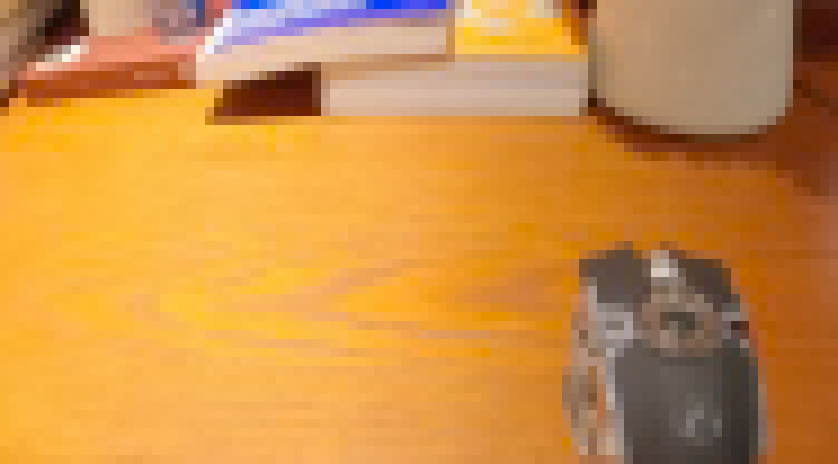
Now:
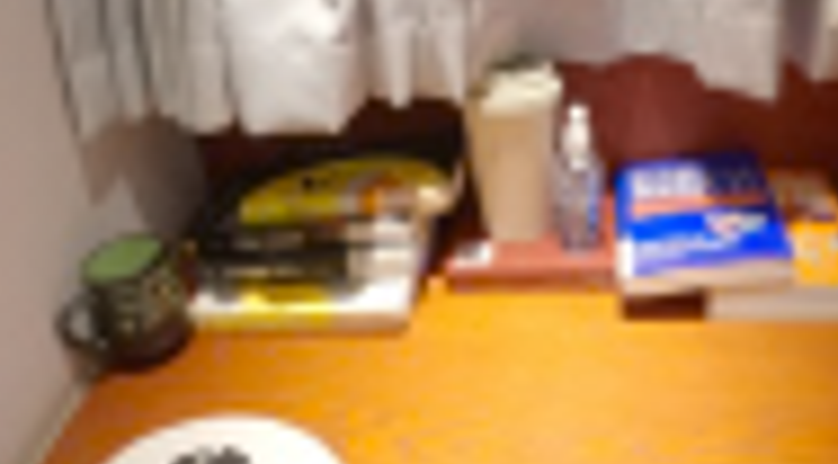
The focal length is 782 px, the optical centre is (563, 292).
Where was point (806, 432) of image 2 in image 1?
[418, 281]
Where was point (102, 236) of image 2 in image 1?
out of view
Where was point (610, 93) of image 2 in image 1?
out of view
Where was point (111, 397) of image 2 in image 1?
out of view
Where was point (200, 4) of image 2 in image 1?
out of view
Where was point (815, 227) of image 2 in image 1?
out of view
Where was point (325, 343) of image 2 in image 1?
out of view
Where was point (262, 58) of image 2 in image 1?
out of view
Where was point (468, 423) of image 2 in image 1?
out of view
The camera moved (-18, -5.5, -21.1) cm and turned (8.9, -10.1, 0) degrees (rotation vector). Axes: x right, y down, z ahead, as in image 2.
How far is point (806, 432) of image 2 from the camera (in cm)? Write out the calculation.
Same point in image 1: (418, 281)
Lens distortion: too large to triangulate
Depth by eye ≈ 54.3 cm
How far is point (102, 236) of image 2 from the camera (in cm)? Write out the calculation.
Same point in image 1: out of view, so can't triangulate
Depth by eye ≈ 64.8 cm
